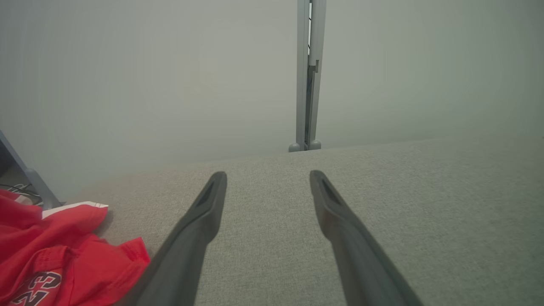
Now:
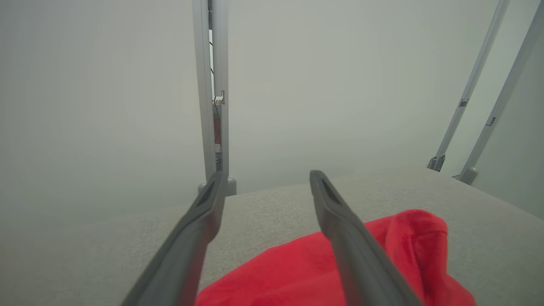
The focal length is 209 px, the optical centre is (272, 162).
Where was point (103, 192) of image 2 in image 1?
[221, 147]
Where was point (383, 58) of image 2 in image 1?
[490, 16]
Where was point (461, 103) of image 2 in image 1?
out of view
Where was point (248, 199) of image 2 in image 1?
[342, 151]
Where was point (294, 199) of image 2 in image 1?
[384, 152]
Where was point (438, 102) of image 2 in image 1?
out of view
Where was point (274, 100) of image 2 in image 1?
[364, 68]
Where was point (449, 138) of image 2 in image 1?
out of view
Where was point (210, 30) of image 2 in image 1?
[310, 7]
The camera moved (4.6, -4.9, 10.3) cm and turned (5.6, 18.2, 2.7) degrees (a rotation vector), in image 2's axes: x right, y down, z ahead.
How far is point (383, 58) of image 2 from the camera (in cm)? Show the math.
Match in image 1: (490, 16)
Lens distortion: too large to triangulate
Estimated depth ≈ 66.0 cm
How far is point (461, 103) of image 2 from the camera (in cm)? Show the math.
Match in image 1: out of view, so can't triangulate
Estimated depth ≈ 85.2 cm
